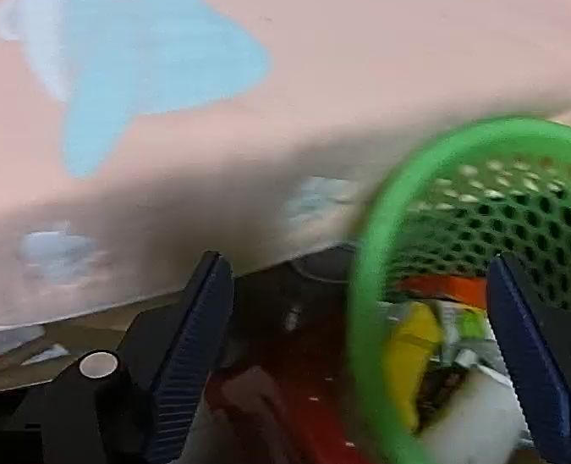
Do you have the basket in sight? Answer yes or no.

yes

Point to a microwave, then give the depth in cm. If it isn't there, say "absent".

absent

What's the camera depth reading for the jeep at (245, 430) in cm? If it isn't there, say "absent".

absent

